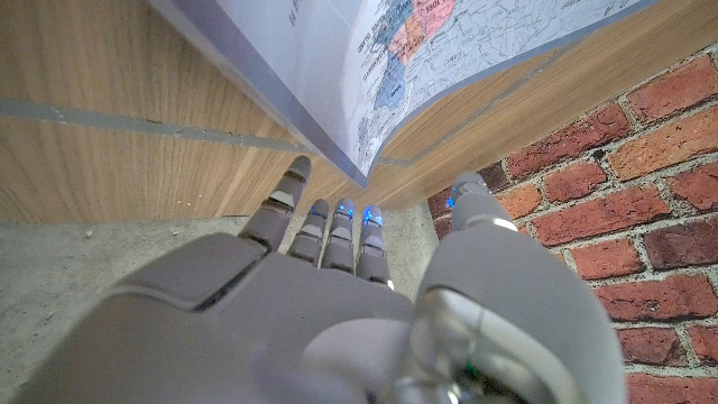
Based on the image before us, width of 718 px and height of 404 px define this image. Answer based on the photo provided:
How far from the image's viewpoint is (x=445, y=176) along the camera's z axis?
57.5 centimetres

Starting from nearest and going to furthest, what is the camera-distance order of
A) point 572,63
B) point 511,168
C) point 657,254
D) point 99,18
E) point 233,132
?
point 99,18 → point 233,132 → point 572,63 → point 657,254 → point 511,168

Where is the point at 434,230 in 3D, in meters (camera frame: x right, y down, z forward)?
(0.202, 0.051, 0.708)

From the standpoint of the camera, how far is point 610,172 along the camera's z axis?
1.436 feet

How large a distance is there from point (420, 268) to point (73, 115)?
27.50 inches

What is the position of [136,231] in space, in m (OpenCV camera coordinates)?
(-0.318, 0.027, 0.349)

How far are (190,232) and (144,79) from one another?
0.884 ft

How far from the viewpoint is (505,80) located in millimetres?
295

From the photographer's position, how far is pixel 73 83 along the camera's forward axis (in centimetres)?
16.4

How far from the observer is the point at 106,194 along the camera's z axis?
10.97 inches

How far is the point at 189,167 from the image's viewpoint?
27.8 centimetres

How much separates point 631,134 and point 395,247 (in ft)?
1.640

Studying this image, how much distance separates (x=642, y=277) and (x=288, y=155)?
23.09 inches

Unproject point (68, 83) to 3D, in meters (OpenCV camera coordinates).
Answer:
(-0.193, -0.077, 0.164)

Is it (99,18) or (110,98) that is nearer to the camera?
(99,18)

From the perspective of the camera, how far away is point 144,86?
0.180 m

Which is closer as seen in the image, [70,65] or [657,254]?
[70,65]

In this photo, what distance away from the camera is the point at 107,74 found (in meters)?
0.165

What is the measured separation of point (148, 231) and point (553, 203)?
0.704m

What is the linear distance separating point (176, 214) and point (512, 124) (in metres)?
0.542

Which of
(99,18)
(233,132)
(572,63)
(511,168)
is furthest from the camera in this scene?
(511,168)

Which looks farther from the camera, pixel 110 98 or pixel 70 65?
pixel 110 98

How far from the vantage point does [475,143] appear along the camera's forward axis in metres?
0.438
